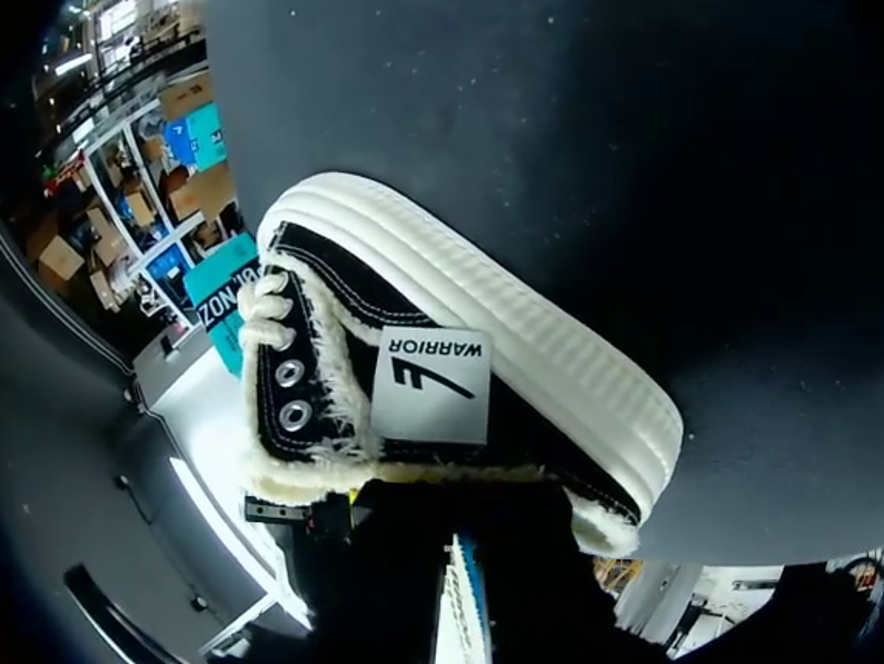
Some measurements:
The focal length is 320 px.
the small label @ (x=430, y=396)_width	3 cm
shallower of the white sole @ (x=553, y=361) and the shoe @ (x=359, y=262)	the white sole
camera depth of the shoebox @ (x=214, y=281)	40 cm
